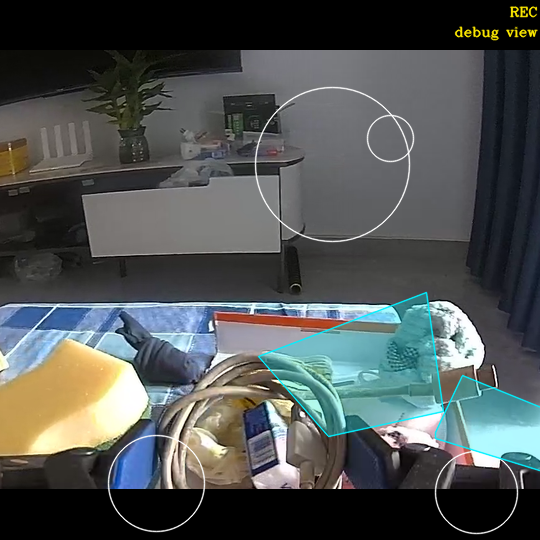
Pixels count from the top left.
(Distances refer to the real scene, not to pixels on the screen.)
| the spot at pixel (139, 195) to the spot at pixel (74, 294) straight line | 0.50 m |
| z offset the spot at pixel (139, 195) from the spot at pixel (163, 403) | 0.90 m |
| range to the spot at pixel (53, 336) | 0.53 m |
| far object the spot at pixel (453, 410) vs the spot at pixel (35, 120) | The spot at pixel (35, 120) |
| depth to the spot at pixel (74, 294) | 1.56 m |
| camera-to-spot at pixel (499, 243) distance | 1.40 m |
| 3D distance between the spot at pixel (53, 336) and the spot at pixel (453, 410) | 0.46 m |
